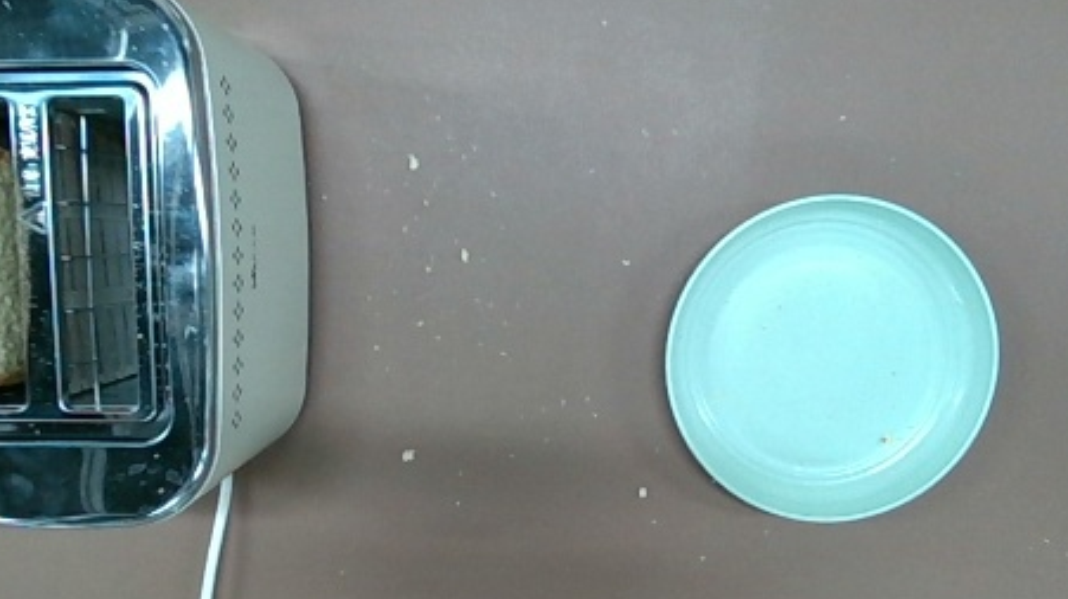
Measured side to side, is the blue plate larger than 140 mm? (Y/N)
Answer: Y
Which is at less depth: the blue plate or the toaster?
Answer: toaster
